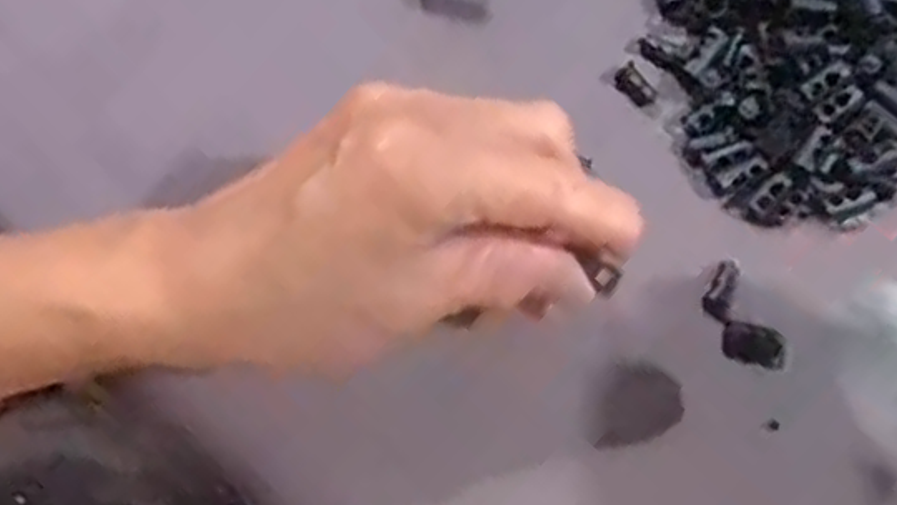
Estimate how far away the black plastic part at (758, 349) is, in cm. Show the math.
Edges: (721, 337), (787, 353)
Real size ≈ 2.2 cm
Size in the image = √((787 − 721)² + (353 − 337)²) = 68 px
Focal length ≈ 950 px
Distance = focal length × real size / size in the image = 950 × 2.2 / 68 = 30.7 cm
